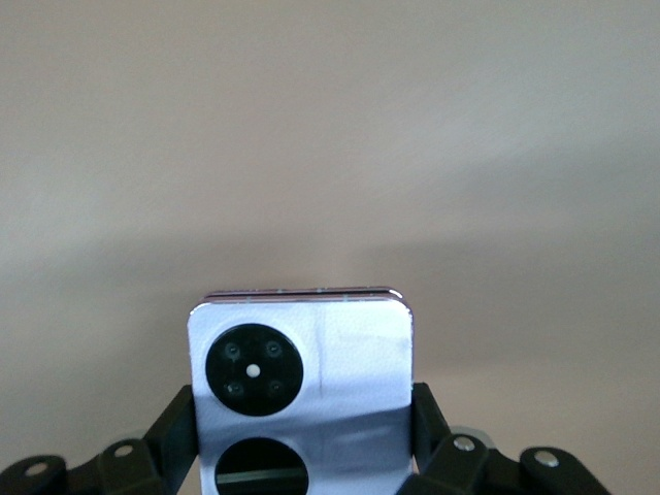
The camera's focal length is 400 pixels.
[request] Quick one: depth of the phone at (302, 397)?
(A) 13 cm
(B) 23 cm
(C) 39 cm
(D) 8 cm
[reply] (A)
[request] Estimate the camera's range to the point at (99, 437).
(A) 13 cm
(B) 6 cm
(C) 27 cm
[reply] (C)
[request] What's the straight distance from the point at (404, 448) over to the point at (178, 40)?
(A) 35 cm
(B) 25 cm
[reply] (B)
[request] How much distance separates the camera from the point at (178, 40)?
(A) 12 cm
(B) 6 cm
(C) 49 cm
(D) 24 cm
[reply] (D)
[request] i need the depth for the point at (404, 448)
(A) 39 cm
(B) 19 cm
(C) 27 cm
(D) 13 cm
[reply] (D)
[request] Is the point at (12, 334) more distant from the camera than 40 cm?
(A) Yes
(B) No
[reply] (B)
